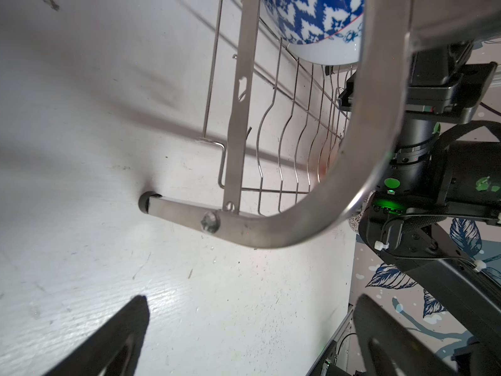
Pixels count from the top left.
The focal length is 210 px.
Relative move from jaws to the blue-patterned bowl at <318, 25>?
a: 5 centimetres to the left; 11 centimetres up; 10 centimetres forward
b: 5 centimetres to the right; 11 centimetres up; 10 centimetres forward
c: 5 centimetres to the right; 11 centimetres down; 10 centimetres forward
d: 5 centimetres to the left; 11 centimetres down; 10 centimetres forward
b
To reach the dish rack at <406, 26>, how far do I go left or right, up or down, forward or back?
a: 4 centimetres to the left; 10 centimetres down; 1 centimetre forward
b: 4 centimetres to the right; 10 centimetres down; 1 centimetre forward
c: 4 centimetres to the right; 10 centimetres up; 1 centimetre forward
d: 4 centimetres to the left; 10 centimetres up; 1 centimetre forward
c
